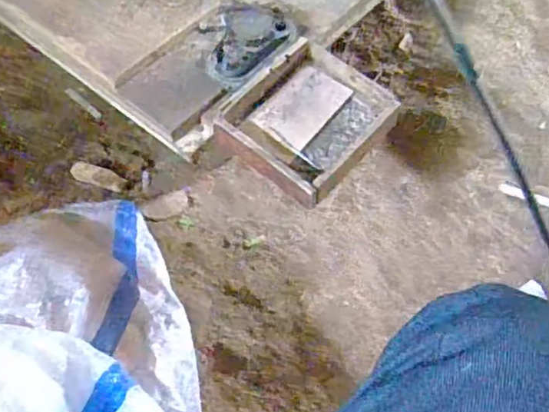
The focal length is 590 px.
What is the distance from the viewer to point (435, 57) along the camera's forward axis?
896 mm

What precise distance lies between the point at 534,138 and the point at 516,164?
0.160 ft

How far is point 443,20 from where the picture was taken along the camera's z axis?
3.080 feet

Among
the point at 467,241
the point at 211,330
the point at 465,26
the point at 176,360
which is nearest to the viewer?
the point at 176,360

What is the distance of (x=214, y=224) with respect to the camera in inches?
30.03

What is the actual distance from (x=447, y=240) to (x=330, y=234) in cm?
14.9

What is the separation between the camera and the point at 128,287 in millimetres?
612

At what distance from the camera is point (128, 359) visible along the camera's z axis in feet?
1.873

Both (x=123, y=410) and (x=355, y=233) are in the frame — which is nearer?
(x=123, y=410)

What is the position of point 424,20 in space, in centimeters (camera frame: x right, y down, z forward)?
(24.1, -29.7, 93.3)

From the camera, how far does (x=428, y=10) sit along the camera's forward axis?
0.949m

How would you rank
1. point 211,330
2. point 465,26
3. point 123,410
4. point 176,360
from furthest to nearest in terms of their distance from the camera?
point 465,26 > point 211,330 > point 176,360 > point 123,410

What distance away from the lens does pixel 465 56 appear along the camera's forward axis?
900 millimetres

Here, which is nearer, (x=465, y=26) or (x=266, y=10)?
(x=266, y=10)

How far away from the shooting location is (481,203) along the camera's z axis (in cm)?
76.5

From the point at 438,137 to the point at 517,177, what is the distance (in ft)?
0.389

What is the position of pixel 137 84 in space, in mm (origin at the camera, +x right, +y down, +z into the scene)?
(-149, -132, 655)

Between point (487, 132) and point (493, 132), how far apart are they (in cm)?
1.0

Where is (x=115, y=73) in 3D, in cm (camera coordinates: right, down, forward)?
(-17.4, -14.6, 66.1)

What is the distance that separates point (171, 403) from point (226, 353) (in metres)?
0.102

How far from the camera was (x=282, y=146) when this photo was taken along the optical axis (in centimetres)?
61.2

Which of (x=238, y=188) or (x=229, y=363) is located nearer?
(x=229, y=363)

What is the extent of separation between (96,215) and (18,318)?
0.229 metres
